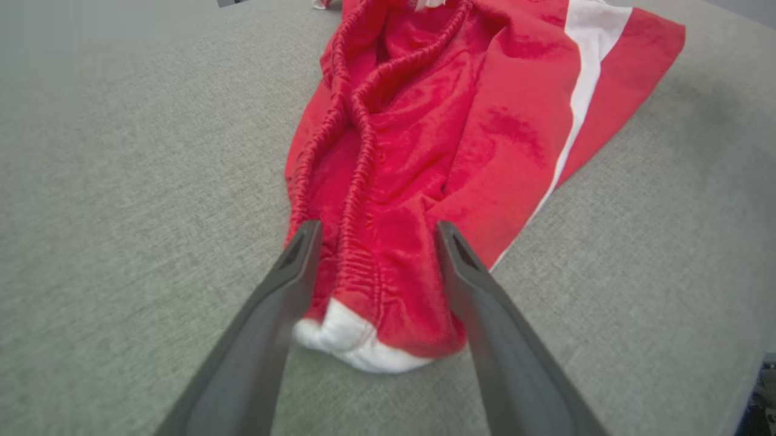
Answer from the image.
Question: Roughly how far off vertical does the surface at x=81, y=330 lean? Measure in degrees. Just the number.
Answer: 90

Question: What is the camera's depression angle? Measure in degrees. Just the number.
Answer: 59

